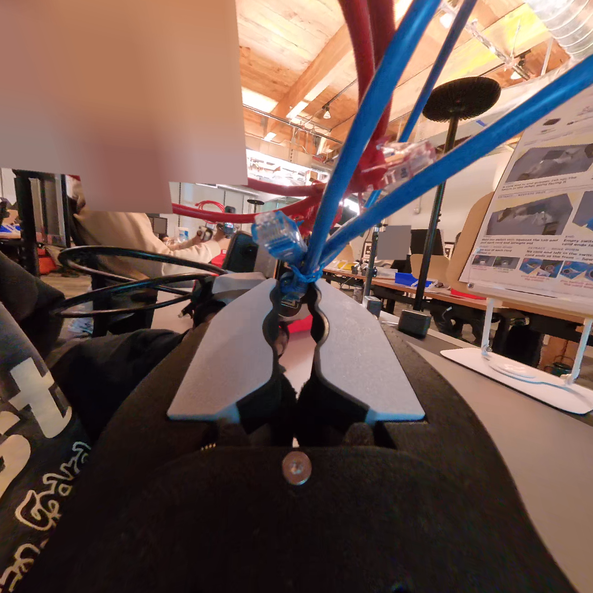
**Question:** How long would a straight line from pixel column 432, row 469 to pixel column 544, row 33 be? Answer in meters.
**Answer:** Straight-line distance, pixel column 432, row 469 to pixel column 544, row 33: 3.889 m.

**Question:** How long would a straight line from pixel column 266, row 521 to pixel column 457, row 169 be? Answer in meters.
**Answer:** Straight-line distance, pixel column 266, row 521 to pixel column 457, row 169: 0.095 m.

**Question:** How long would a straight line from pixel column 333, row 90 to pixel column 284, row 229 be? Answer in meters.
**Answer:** Straight-line distance, pixel column 333, row 90 to pixel column 284, row 229: 5.036 m.

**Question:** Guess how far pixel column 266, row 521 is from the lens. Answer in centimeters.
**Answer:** The estimated depth of pixel column 266, row 521 from the camera is 4.3 cm.

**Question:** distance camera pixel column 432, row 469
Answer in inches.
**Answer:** From the viewpoint of this photo, pixel column 432, row 469 is 2.0 in away.

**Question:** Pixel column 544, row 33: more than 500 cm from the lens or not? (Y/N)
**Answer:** N

